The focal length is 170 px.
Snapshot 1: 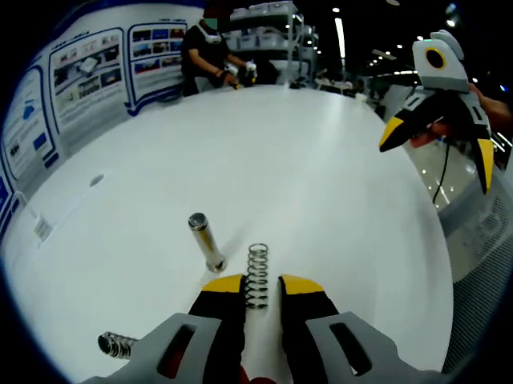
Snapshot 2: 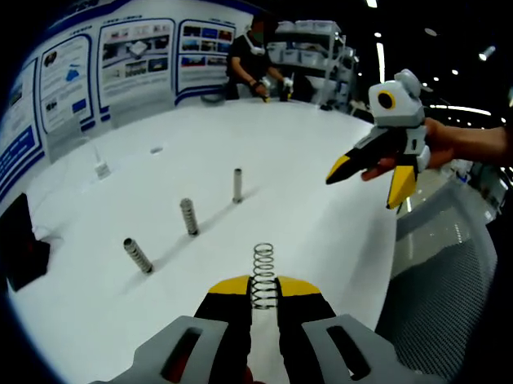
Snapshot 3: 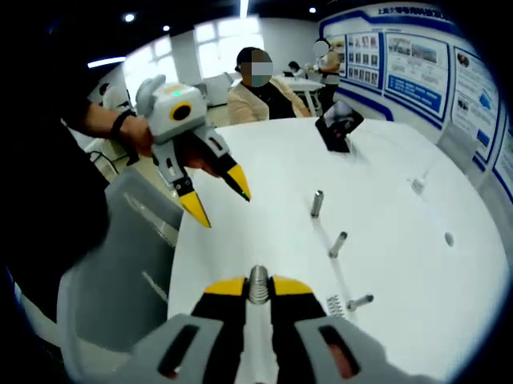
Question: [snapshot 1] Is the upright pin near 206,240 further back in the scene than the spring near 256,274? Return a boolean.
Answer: False

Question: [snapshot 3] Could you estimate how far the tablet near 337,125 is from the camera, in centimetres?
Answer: 45.4 cm

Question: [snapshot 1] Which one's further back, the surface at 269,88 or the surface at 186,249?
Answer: The surface at 269,88

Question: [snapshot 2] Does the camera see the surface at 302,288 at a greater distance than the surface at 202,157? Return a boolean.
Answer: False

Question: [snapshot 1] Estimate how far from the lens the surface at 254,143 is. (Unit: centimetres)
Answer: 29.5 cm

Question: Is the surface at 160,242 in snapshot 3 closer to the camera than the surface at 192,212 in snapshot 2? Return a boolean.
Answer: False

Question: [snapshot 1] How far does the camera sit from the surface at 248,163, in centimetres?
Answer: 24.3 cm

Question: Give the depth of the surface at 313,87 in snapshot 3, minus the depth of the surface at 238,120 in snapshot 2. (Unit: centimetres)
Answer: 88.2 cm

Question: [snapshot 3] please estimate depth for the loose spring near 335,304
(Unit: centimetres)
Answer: 18.2 cm

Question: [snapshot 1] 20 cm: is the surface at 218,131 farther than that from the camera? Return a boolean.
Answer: True

